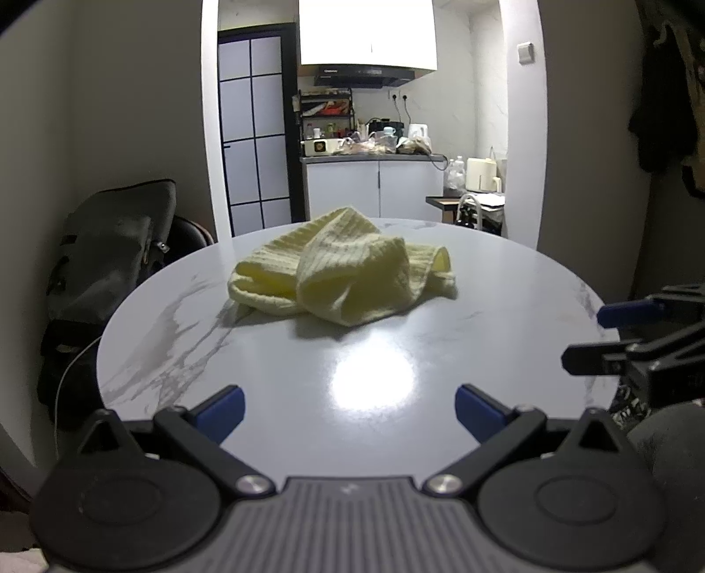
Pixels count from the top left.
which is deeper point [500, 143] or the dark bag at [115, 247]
point [500, 143]

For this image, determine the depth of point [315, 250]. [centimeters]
29.1 cm

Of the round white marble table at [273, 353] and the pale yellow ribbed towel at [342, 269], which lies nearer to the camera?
the round white marble table

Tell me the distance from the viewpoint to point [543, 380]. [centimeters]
19.0 cm

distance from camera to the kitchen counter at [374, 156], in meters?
1.964 m

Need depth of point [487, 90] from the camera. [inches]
81.1 in

